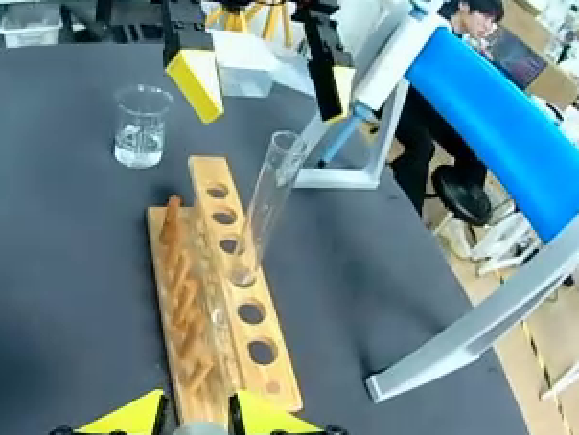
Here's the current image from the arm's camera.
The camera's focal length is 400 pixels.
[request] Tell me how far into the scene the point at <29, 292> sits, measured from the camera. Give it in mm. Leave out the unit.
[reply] 302
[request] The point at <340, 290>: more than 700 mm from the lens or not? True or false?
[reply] false
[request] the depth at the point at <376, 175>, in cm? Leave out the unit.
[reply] 57.6
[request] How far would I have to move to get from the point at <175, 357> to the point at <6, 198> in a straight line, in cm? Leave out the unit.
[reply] 25.7
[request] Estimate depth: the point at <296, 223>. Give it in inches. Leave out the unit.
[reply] 19.0
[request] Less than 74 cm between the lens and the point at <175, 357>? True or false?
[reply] true
